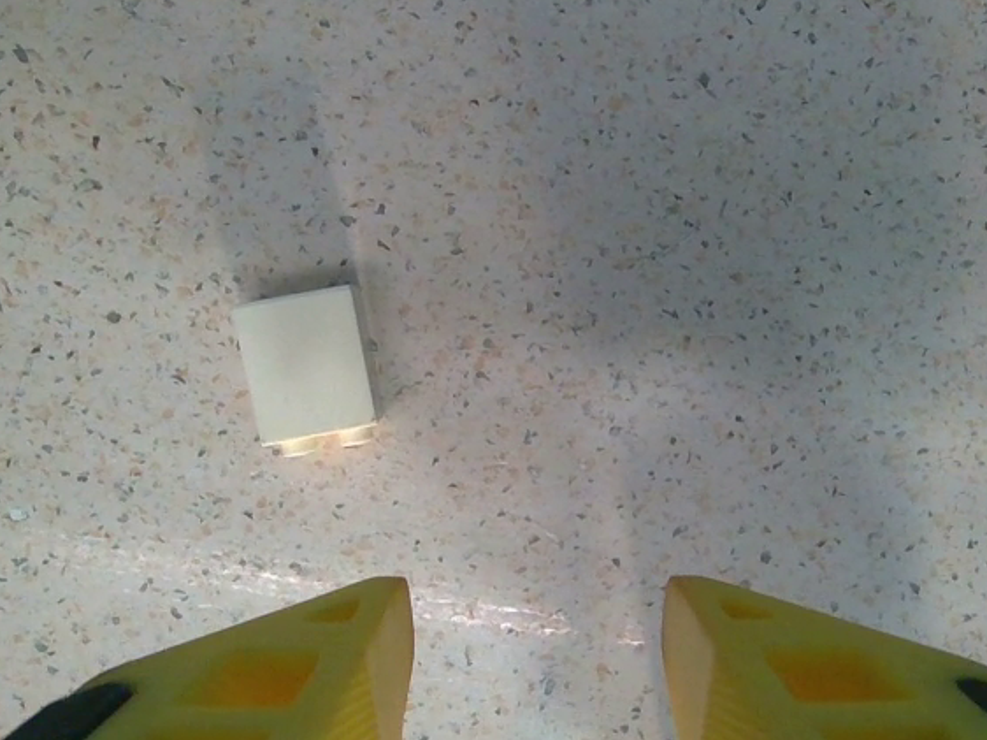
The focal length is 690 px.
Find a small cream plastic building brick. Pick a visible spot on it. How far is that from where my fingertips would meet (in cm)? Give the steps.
Where the fingertips would meet: pixel (537, 612), depth ≈ 9.3 cm
Small cream plastic building brick: pixel (301, 340), depth ≈ 18.1 cm
Forward = object depth - fingertip depth = 18.1 - 9.3 = 8.8 cm
Right of the fingertips ≈ -6.1 cm
Down from the fingertips ≈ -3.9 cm
Total distance = √(forward² + right² + down²) = √(8.8² + (-6.1)² + (-3.9)²) = 11.4 cm
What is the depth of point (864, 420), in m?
0.210
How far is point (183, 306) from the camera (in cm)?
19.3
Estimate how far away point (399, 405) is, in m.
0.199
